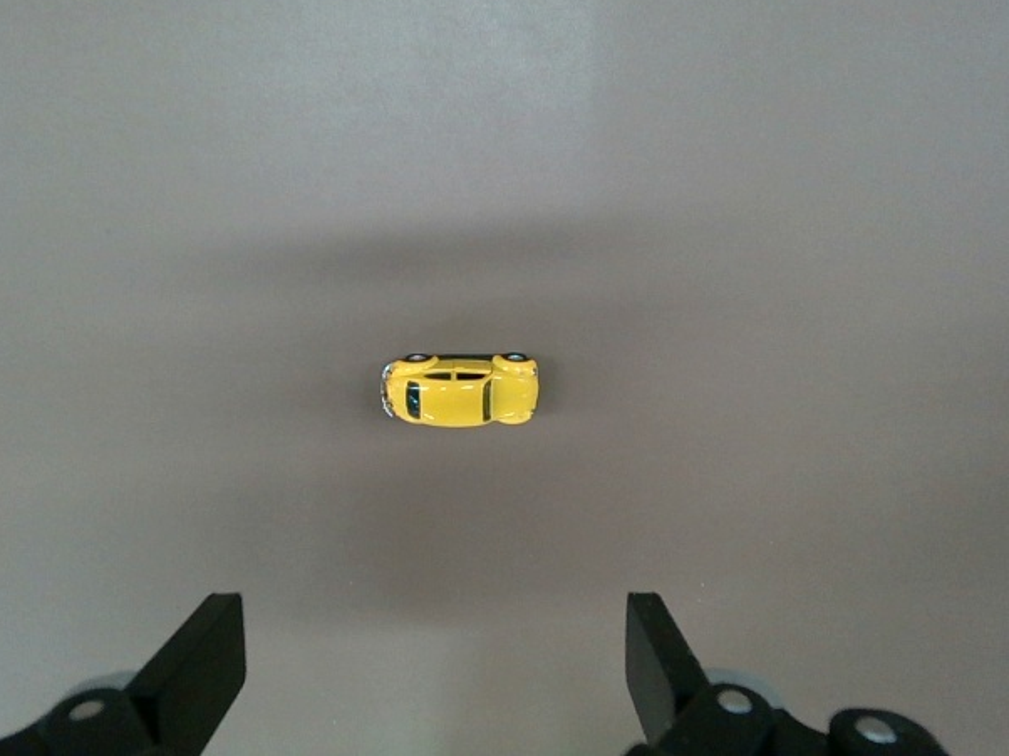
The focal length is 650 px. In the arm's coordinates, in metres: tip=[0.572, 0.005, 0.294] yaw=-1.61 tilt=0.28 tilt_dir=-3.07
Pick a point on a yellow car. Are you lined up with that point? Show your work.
Yellow car: at (426, 388)
Spot straight below the gripper: (446, 293)
Offset right in the picture ≈ -0.015 m
Offset up in the picture ≈ -0.054 m
Picture right, in the arm's axes = (cos(yaw), sin(yaw)) = (cos(-1.61), sin(-1.61)) = (-0.039, -0.999)
Picture up, in the arm's axes = (-sin(yaw), cos(yaw)) = (0.999, -0.039)
Move = offset right × picture right + offset up × picture up = -0.015 × (-0.039, -0.999) + (-0.054) × (0.999, -0.039) = (-0.053, 0.017) m
Target = tip + move = (0.572, 0.005) + (-0.053, 0.017) = (0.519, 0.022) m
Distance to move = √((-0.053)² + 0.017²) = 0.056 m
Lined up (within 0.02 m)? 0.056 ≥ 0.02, so no
